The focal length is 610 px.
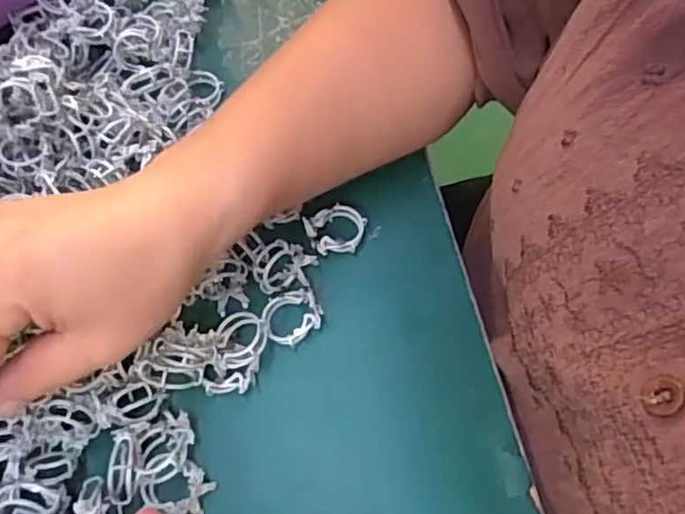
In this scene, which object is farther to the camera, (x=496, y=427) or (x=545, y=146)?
(x=496, y=427)

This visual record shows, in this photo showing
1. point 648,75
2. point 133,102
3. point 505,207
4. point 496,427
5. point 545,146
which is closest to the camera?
point 648,75

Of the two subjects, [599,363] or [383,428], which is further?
[383,428]

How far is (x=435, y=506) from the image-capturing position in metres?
0.278

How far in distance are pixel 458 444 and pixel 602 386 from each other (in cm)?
9.9

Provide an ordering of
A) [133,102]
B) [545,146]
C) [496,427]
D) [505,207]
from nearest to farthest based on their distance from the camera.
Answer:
[545,146], [505,207], [496,427], [133,102]

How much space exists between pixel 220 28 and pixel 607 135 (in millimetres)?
266

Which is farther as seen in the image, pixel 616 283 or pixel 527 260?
pixel 527 260

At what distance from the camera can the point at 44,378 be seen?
228 mm

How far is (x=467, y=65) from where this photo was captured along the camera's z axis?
0.300 metres

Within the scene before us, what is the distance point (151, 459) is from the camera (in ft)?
0.933

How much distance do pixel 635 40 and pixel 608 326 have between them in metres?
0.093

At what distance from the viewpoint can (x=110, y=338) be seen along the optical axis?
221mm

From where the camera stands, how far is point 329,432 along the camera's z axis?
29.0cm

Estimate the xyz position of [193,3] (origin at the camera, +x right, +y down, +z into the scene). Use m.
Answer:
(-0.089, -0.151, 0.353)

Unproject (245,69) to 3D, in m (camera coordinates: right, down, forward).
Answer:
(-0.060, -0.116, 0.369)

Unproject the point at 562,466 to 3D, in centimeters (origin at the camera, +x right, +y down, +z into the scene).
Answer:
(9.2, 8.7, 26.1)

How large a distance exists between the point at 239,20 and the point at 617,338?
0.971 feet

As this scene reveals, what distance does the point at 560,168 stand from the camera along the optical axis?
21.7 cm

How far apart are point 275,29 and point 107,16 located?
0.101 m

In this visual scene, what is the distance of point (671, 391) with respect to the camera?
0.188m

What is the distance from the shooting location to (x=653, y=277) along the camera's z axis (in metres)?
0.192

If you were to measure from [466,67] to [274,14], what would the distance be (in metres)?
0.147
